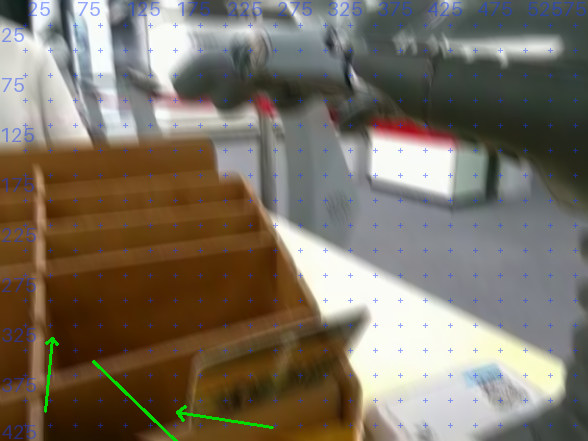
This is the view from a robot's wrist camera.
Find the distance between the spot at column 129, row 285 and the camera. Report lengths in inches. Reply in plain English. The spot at column 129, row 285 sits about 7.2 inches away.
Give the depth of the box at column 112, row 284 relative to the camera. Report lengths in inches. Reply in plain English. The box at column 112, row 284 sits about 7.0 inches away.
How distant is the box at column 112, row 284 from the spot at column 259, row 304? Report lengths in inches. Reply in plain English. Approximately 2.8 inches.
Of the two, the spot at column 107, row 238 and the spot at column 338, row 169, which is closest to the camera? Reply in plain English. The nearer one is the spot at column 107, row 238.
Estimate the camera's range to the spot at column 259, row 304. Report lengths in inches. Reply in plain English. Roughly 8.4 inches.
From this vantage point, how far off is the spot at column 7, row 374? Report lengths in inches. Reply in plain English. It's roughly 6.7 inches from the lens.
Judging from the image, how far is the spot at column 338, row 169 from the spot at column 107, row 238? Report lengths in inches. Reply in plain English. I get 52.4 inches.
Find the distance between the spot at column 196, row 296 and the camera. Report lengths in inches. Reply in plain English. That's 7.8 inches.
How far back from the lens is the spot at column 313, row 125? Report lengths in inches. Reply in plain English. Close to 55.5 inches.
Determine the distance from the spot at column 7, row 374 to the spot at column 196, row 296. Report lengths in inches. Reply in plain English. About 3.1 inches, straight-line.
